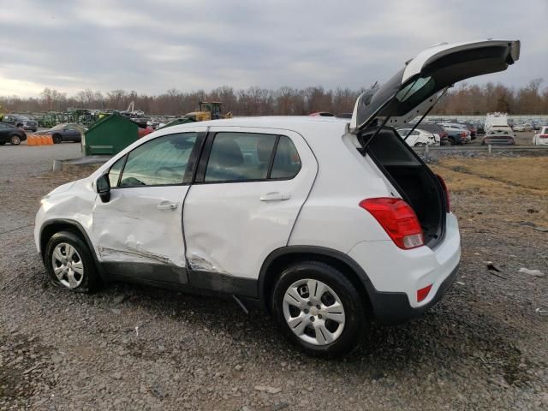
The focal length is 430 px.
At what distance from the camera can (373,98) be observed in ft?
9.67

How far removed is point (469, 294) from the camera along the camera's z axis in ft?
13.8

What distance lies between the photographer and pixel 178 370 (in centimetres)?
302

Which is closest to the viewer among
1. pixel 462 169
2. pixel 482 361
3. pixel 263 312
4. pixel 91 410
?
pixel 91 410

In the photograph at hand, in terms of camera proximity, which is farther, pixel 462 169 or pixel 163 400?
pixel 462 169

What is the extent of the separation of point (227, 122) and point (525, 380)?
2.87 metres

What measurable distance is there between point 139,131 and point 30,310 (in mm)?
14152

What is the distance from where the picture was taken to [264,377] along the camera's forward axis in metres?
2.96

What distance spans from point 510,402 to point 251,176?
7.37 ft

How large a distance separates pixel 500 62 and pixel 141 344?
3198mm

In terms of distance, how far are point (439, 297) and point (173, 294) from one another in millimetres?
2523

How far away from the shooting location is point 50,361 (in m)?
3.12

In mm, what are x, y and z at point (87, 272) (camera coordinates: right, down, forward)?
(-1780, 642, 4117)

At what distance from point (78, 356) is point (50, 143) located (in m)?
33.3

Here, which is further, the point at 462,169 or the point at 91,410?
the point at 462,169

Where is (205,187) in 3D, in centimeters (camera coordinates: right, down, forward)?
(-54, -14, 339)

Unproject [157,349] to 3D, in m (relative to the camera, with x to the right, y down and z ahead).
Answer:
(-0.89, 1.10, 3.29)

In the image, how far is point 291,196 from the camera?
2998mm

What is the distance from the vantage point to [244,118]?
3576mm

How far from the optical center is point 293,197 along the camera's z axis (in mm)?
2990

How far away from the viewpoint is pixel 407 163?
156 inches

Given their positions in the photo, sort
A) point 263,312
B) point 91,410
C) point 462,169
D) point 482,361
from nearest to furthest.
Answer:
point 91,410 < point 482,361 < point 263,312 < point 462,169
